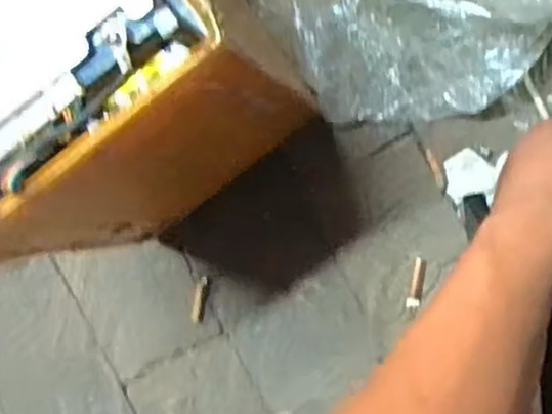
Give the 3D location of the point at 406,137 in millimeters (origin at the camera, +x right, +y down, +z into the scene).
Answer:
(110, -58, 627)

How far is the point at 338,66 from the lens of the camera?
0.616m

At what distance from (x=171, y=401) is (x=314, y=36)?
34.2 centimetres

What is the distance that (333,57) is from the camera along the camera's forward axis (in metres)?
0.617

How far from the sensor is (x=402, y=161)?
62.8 cm

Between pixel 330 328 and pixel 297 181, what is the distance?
14.1 centimetres

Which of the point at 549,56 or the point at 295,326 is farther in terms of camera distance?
the point at 295,326

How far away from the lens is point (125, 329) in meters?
0.687

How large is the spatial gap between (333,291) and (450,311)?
346 mm

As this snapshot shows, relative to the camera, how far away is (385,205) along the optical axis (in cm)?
63.2

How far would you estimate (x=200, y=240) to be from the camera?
2.217 ft

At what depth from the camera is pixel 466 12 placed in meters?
0.549

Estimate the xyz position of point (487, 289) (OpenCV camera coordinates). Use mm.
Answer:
(89, 35, 307)

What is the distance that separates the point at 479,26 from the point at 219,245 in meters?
0.293

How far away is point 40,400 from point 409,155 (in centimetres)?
40.0

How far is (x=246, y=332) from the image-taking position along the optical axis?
661 millimetres

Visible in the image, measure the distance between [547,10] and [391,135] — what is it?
17.3cm

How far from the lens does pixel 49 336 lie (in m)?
0.704

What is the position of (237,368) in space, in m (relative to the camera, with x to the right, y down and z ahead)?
(-0.033, 0.141, 0.662)
